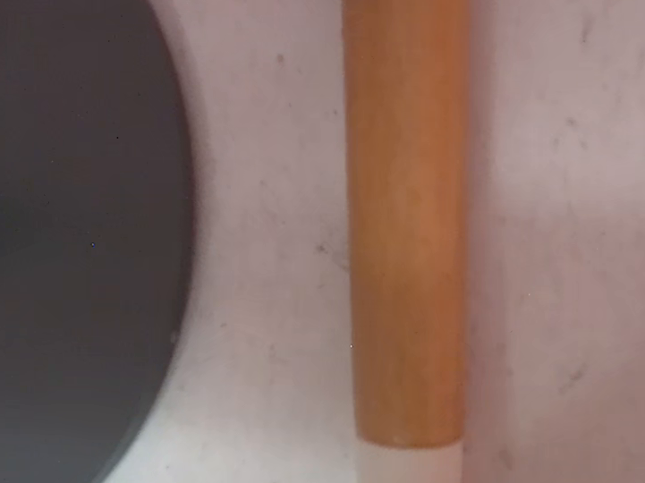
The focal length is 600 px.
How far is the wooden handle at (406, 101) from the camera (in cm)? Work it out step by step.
Actual size ≈ 1.7 cm
Edges: (346, 101), (467, 101)
Apparent size = 467 - 346 = 121 px
Distance from the camera = focal length * actual size / apparent size = 600 * 1.7 / 121 = 8.4 cm
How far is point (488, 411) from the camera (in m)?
0.10
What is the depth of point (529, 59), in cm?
9.5
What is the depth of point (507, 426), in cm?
9.6
